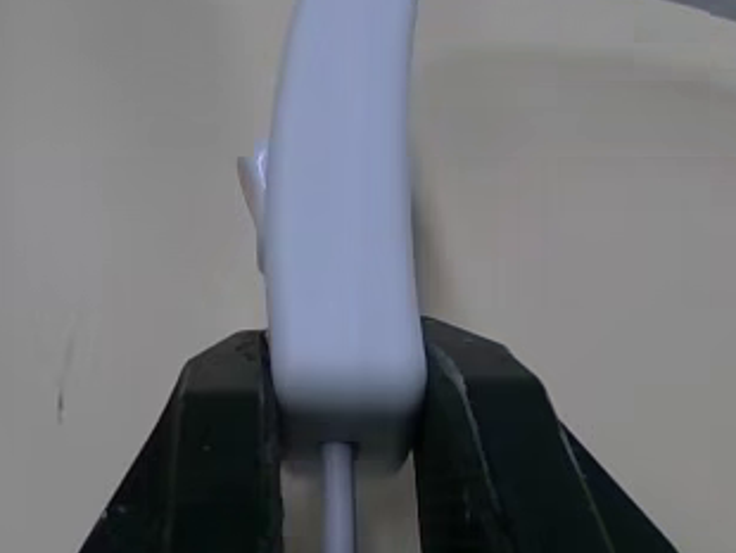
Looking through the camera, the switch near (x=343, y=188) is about 0.09 metres away.
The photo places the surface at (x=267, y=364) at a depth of 0.09 metres.
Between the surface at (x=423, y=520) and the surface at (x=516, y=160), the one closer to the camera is the surface at (x=423, y=520).
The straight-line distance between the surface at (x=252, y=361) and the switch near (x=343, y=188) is 0.02 metres.
